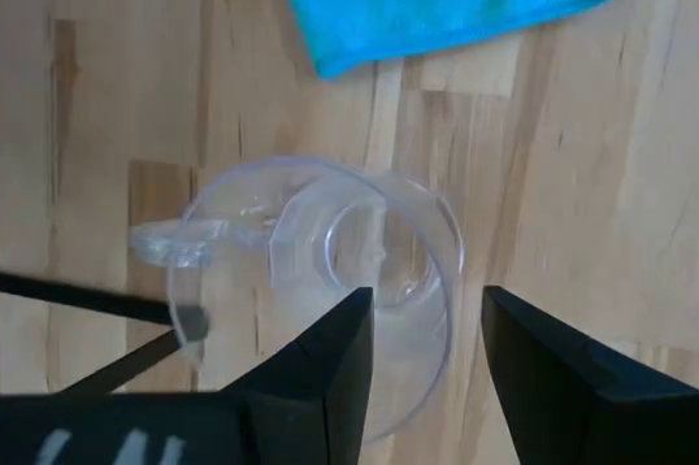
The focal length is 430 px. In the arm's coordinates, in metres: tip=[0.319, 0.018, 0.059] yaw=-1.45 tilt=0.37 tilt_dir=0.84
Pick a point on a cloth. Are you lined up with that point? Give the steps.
Cloth: pixel (360, 30)
Going straight down, the gripper lands at: (459, 264)
Error right in the picture ≈ -0.039 m
Error up in the picture ≈ 0.094 m
Picture right, in the arm's axes = (cos(yaw), sin(yaw)) = (cos(-1.45), sin(-1.45)) = (0.121, -0.993)
Picture up, in the arm's axes = (-sin(yaw), cos(yaw)) = (0.993, 0.121)
Move = error right * picture right + error up * picture up = -0.039 * (0.121, -0.993) + 0.094 * (0.993, 0.121) = (0.089, 0.050) m
Goal = tip + move = (0.319, 0.018) + (0.089, 0.050) = (0.408, 0.068) m
Distance to move = sqrt(0.089^2 + 0.050^2) = 0.102 m
Lined up (within 0.02 m)? 0.102 >= 0.02, so no
